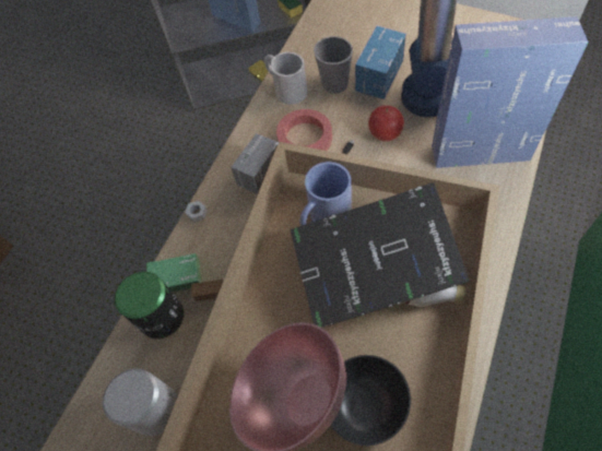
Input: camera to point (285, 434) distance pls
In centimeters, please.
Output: 75.9 centimetres
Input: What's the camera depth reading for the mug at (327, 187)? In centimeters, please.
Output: 97.1 centimetres
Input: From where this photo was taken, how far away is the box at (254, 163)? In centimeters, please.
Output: 97.9 centimetres
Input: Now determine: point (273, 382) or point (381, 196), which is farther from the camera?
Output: Point (381, 196)
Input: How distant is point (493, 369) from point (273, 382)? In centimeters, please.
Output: 109.1 centimetres
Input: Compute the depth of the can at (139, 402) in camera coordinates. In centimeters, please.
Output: 74.4 centimetres
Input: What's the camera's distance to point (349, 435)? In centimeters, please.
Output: 77.0 centimetres
